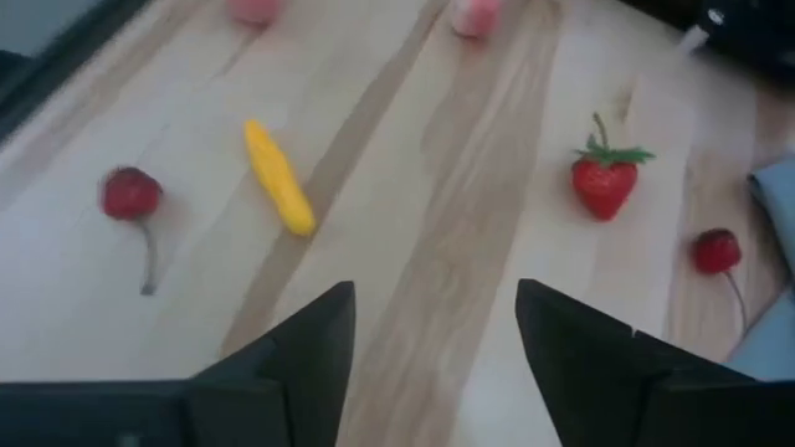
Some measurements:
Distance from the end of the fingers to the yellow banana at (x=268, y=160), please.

Roughly 11.6 cm.

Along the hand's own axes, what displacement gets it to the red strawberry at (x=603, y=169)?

Approximately 9.4 cm to the right, 1.0 cm up and 10.7 cm forward.

